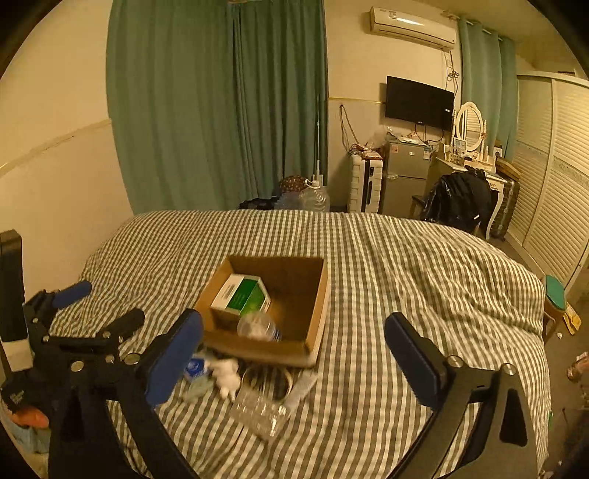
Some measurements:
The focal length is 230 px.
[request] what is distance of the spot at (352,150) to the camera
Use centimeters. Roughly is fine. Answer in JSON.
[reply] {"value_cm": 195}
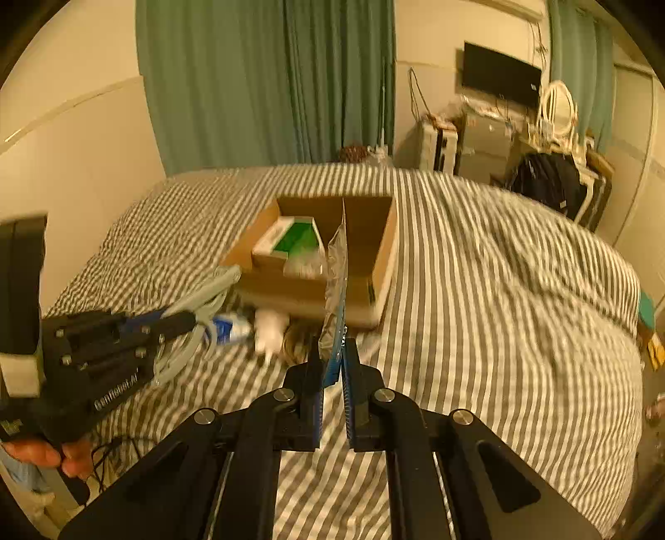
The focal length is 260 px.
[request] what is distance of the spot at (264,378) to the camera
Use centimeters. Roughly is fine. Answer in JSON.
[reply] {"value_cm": 32}
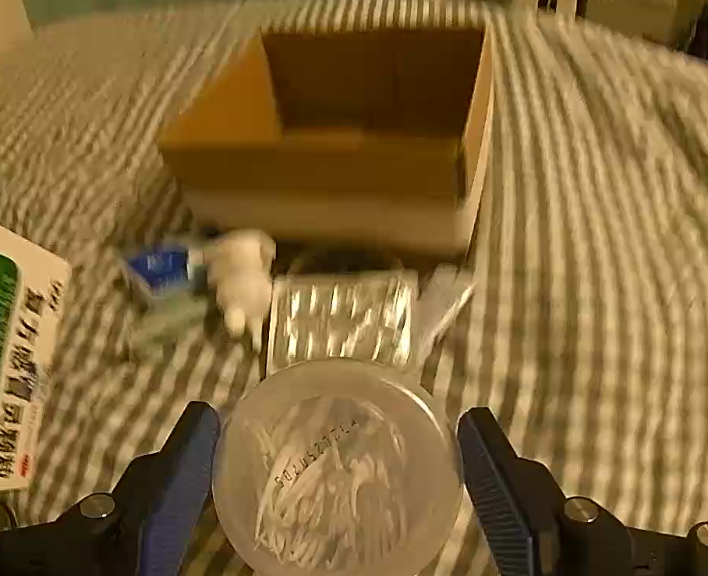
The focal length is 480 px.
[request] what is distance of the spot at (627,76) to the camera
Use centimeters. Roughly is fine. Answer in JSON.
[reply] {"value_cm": 47}
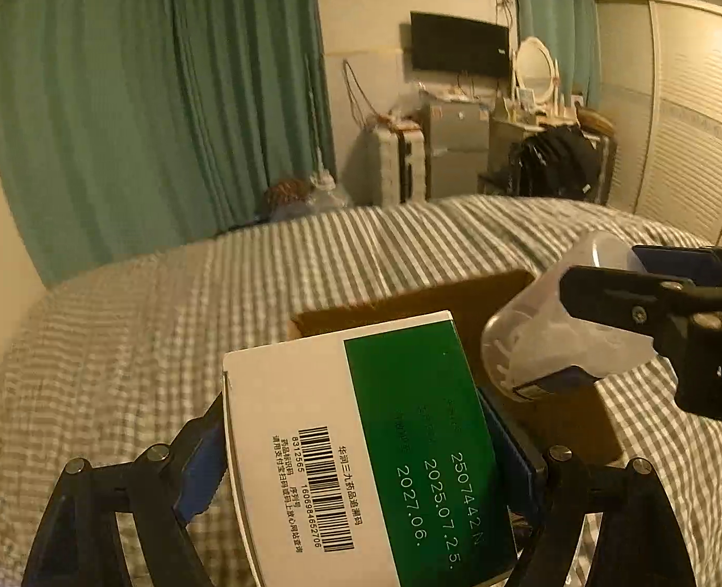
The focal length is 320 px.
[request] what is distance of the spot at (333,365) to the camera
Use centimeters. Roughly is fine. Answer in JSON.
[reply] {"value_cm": 9}
